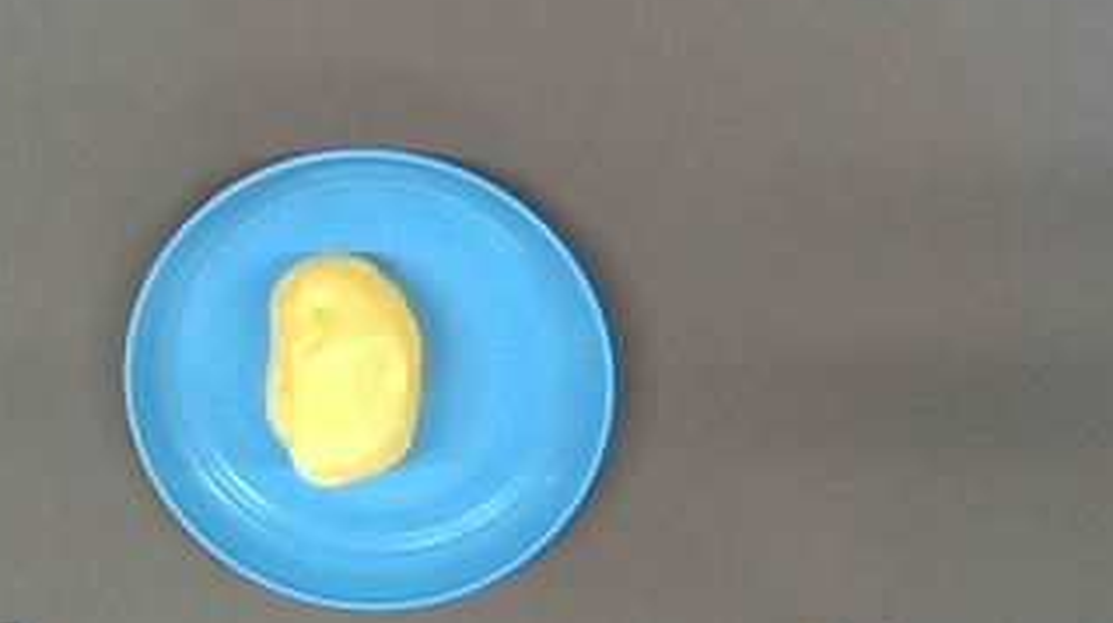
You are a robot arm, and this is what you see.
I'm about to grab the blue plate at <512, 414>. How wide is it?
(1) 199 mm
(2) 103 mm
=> 1
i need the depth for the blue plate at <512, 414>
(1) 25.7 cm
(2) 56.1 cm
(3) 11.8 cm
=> 2
